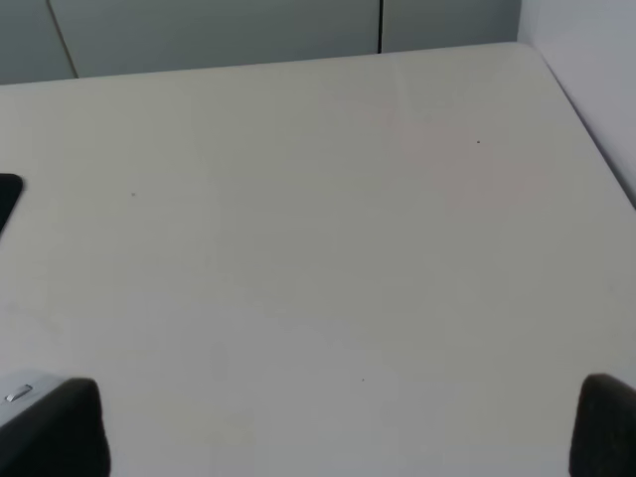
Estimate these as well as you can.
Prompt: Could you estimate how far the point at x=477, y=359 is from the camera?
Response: 15.9 inches.

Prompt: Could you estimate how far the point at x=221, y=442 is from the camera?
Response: 14.9 inches.

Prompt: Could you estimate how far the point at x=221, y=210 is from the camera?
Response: 20.1 inches.

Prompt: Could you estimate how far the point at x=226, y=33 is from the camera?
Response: 27.6 inches.

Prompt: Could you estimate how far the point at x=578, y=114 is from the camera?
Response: 23.1 inches.

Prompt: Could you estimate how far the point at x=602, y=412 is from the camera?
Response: 3.9 inches.

